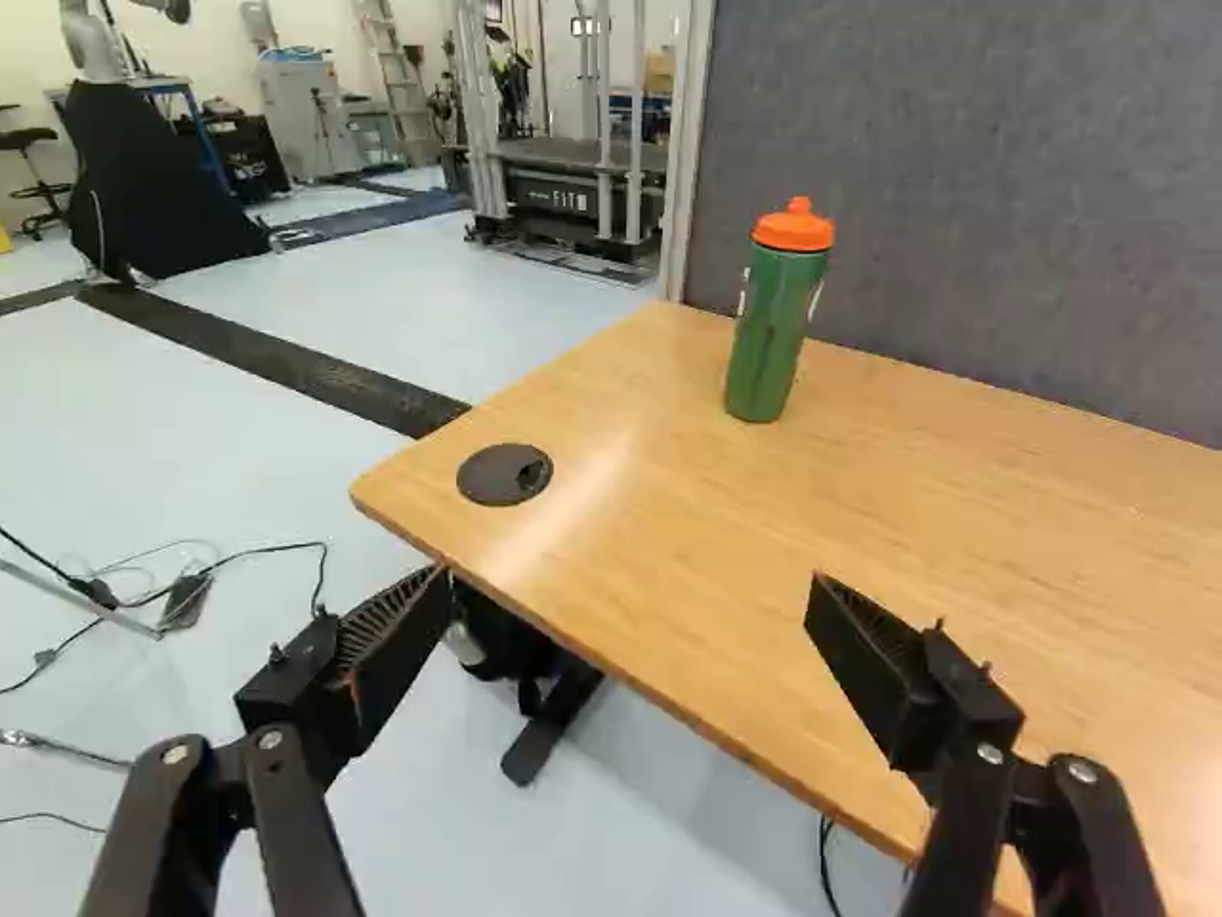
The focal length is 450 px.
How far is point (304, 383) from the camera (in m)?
1.857
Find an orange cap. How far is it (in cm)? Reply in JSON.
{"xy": [793, 232], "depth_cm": 40.0}
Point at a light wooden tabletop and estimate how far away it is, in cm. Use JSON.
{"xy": [993, 497], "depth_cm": 44.1}
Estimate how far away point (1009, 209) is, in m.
0.533
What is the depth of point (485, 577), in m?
0.354
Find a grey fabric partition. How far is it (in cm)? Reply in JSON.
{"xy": [955, 191], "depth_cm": 55.1}
